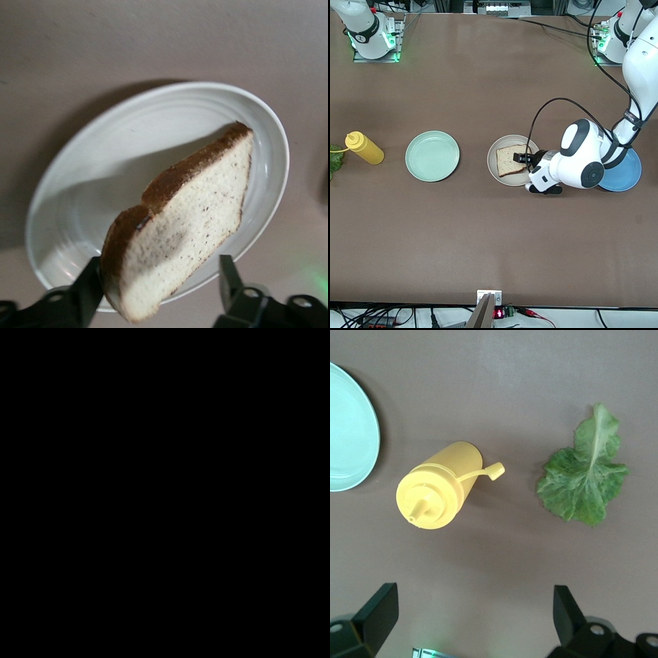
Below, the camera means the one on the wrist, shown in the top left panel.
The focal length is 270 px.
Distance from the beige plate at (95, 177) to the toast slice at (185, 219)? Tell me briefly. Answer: Approximately 6.2 cm.
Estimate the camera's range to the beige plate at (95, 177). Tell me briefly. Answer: Close to 17.0 cm.
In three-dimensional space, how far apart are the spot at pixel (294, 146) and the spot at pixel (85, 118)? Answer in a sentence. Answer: It's about 19.6 cm.
